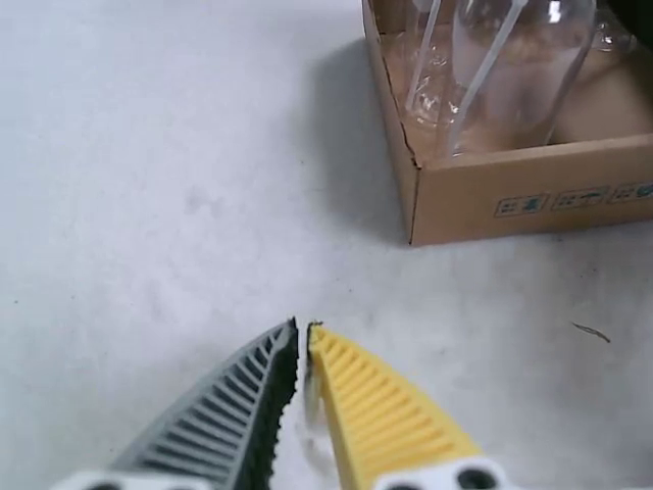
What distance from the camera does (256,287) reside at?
198 mm

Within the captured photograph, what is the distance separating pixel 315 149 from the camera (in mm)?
232

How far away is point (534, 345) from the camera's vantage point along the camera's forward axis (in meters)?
0.171

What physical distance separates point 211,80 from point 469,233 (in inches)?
6.82

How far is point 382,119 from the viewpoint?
0.236m

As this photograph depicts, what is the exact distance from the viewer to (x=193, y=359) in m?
0.185

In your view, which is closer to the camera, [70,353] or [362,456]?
[362,456]

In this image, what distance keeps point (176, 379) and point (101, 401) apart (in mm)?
30

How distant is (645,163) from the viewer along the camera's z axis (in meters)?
0.156

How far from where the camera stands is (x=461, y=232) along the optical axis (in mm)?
189

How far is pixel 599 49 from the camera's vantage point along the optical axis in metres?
0.253

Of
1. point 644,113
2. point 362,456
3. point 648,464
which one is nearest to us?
point 362,456

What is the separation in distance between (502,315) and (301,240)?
89 mm

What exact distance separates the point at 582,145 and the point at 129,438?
19.0cm

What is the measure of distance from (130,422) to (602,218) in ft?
0.662

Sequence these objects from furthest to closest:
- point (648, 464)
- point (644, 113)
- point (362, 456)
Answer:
point (644, 113), point (648, 464), point (362, 456)

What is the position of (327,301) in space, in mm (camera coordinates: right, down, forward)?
(0, 22, 191)

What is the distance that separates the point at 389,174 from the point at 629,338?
117 millimetres

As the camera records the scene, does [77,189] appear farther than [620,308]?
Yes

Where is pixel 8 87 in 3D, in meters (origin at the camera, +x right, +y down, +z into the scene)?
(-0.199, -0.100, 0.287)

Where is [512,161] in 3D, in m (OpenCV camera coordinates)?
(0.061, -0.028, 0.151)

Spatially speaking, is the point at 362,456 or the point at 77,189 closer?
the point at 362,456

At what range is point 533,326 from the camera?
0.175 metres
